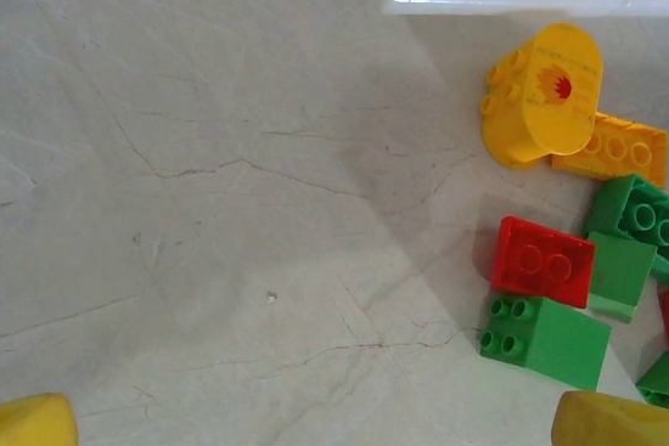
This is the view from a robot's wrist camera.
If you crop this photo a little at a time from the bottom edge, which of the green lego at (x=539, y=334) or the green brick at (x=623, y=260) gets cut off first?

the green lego

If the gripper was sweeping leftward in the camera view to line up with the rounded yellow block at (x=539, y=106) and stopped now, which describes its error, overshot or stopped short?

overshot

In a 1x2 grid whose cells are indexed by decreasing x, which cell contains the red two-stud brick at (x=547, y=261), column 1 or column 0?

column 0

